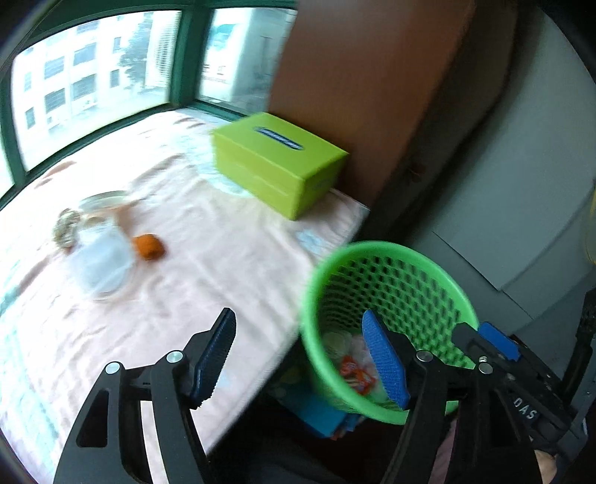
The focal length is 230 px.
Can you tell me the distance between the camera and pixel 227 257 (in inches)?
11.71

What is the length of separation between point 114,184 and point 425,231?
2.728 ft

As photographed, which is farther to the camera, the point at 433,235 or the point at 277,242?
the point at 433,235

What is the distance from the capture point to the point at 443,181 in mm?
597

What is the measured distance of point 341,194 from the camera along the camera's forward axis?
1.473 feet

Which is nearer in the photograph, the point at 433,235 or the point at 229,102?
the point at 433,235

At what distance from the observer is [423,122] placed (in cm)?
30.4

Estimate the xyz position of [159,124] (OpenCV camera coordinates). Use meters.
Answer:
(-0.406, -0.380, 0.507)

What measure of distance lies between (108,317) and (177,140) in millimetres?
455

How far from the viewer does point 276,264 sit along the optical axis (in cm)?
31.0

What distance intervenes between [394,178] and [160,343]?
1.584 ft

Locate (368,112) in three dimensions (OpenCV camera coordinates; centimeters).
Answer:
(12.5, -24.9, 33.5)

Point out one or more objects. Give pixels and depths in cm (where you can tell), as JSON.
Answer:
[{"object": "clear plastic container", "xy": [102, 261]}, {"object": "lime-green box", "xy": [276, 164], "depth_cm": 31.4}, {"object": "pink sheet", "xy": [186, 298], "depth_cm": 24.7}]

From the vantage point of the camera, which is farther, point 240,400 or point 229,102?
point 229,102

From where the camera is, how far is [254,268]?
0.976ft

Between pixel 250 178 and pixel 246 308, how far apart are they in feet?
0.718

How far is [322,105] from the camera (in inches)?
14.45

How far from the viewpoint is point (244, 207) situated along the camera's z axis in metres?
0.366
